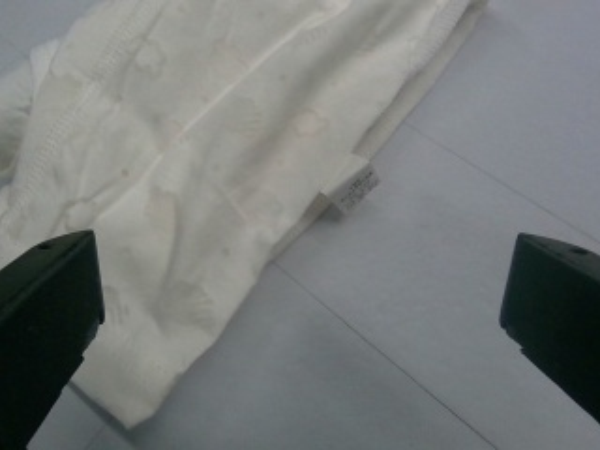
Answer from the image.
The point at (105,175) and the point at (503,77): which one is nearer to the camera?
point at (105,175)
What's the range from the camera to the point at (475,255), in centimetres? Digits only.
17.0
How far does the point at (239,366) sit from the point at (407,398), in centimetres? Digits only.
6.1
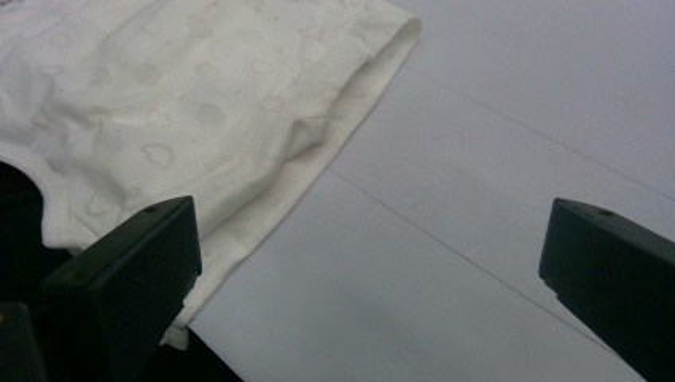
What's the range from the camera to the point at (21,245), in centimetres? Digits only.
20.9
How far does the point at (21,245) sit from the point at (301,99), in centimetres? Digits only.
19.3
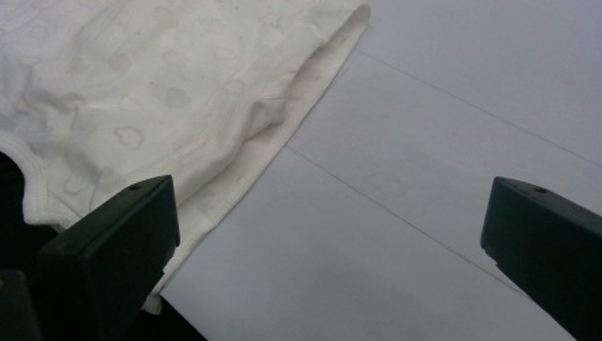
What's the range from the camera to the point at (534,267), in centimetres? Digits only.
7.5
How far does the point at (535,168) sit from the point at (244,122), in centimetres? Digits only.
17.1
